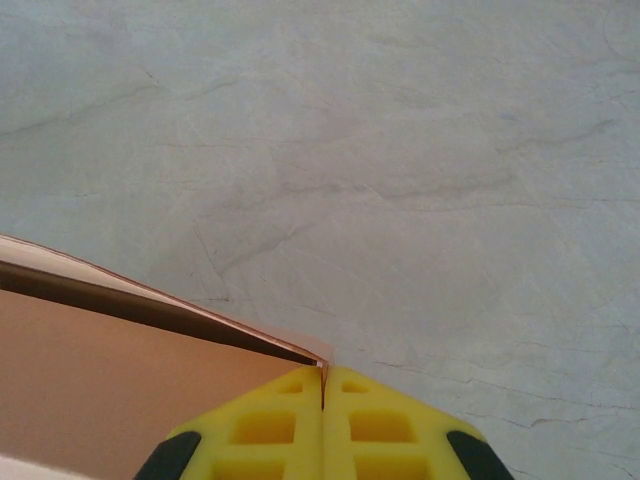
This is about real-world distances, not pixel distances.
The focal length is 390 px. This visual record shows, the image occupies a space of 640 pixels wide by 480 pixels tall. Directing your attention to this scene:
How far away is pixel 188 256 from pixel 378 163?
5.41 inches

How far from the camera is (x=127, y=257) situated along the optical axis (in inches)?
9.31

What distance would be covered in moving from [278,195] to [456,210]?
114 millimetres

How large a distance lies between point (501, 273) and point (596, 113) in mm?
159

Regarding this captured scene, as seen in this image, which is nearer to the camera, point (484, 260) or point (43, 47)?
point (484, 260)

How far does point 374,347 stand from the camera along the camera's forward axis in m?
0.211

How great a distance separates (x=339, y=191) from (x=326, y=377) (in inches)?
7.21

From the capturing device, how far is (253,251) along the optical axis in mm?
237

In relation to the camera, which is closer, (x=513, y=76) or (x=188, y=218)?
(x=188, y=218)

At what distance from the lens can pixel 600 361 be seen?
20.6 centimetres

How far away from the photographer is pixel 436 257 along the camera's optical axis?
235mm

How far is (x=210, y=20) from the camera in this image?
0.337m

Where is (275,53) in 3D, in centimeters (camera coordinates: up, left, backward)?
(15.2, 3.2, -31.7)

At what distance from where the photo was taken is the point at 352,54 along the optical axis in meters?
0.315

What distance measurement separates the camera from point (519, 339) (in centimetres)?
21.2

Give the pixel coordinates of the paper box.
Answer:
(120,390)

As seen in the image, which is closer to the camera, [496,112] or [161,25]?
[496,112]

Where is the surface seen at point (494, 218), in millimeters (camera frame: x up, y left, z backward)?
(14, -113, -246)
